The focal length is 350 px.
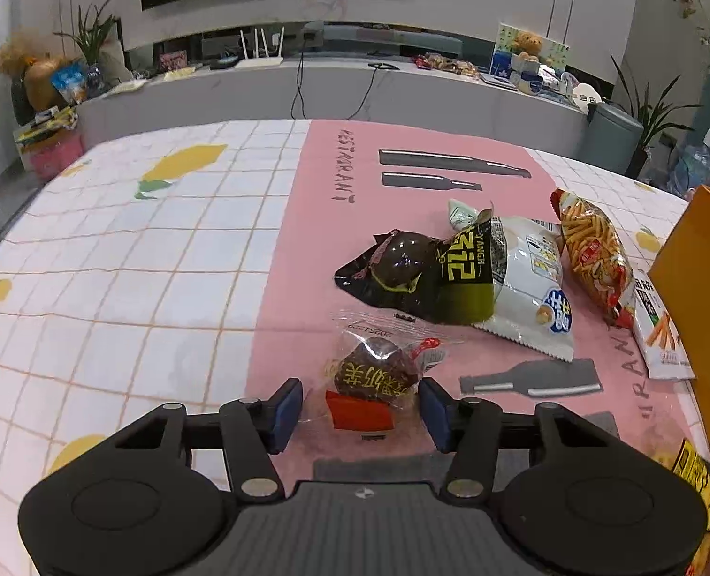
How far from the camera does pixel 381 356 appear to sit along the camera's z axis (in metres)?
0.133

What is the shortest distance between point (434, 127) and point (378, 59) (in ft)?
1.385

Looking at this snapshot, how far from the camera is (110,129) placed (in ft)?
4.018

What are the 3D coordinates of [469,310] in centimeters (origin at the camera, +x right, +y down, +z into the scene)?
(6.3, 1.2, 18.6)

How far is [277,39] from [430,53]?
0.693 m

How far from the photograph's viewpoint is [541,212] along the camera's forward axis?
297mm

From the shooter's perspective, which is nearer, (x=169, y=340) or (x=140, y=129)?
(x=169, y=340)

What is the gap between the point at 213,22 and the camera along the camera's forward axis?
115.0 centimetres

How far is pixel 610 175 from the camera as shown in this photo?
0.406 meters

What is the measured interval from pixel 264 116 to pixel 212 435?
1.437m

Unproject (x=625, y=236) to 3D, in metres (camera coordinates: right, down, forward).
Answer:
(0.291, -0.060, 0.292)

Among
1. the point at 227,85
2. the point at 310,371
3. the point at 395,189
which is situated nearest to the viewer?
the point at 310,371

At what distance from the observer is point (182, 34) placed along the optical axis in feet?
3.861

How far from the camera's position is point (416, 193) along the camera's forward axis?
29.8cm

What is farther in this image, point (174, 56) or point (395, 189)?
point (174, 56)

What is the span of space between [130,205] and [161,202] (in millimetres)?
36

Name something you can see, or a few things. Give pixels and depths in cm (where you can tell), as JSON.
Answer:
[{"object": "black-and-green bag", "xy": [427, 275], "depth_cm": 19.1}, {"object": "white bag", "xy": [527, 281], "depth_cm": 18.3}, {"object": "grey counter", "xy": [425, 99], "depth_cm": 122.2}, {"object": "red-and-orange stick snack bag", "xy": [592, 252], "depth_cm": 18.8}, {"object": "tiled tablecloth", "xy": [127, 271], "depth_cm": 21.8}, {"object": "small clear-wrapped brown snack", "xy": [375, 373]}]

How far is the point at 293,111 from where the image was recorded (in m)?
1.268
